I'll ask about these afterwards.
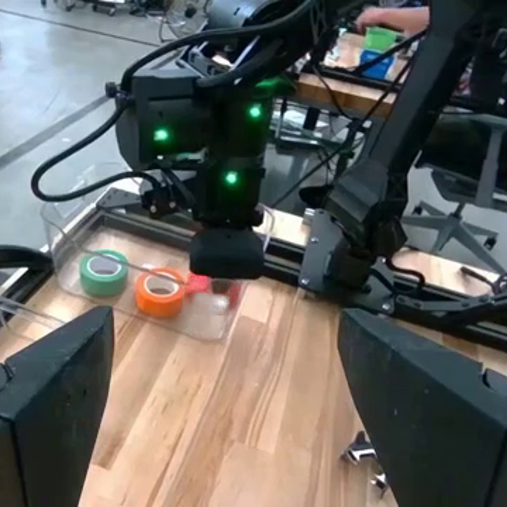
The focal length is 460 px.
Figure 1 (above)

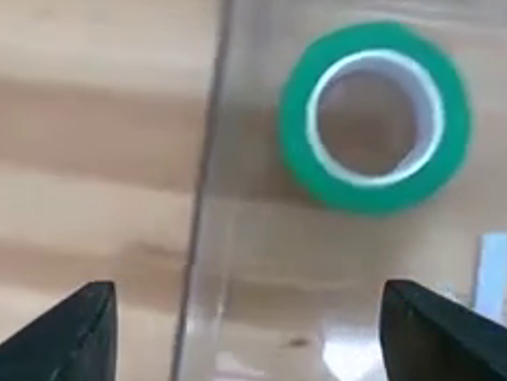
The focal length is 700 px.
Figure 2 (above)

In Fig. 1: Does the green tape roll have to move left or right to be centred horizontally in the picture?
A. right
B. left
A

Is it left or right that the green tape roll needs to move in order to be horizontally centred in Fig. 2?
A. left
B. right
A

